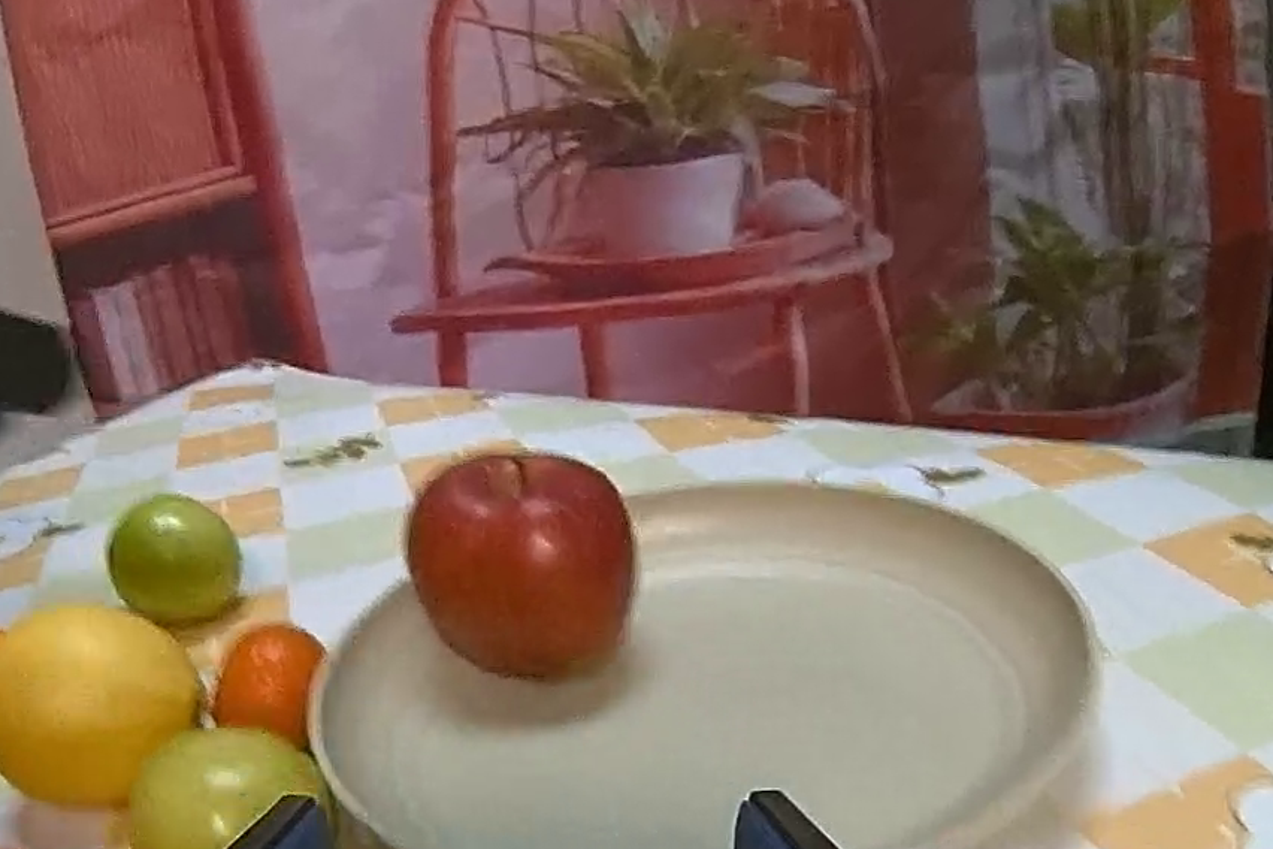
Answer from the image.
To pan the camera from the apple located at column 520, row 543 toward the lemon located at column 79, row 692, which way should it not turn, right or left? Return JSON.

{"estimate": "right"}

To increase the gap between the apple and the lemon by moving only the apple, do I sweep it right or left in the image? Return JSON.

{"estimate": "right"}

